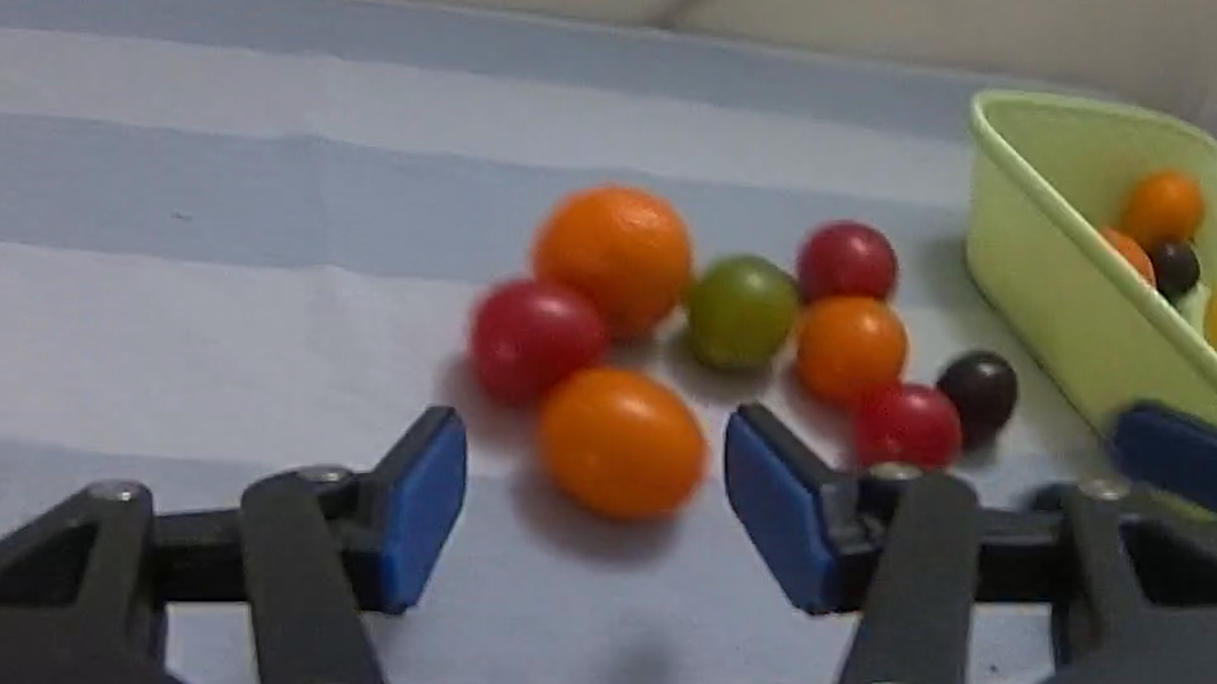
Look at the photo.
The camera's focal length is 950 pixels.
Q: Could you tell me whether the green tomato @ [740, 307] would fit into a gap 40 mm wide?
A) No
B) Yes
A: B
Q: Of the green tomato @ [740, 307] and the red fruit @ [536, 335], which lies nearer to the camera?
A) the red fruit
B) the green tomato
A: A
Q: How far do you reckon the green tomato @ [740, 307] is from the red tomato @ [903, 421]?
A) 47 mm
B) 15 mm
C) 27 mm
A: A
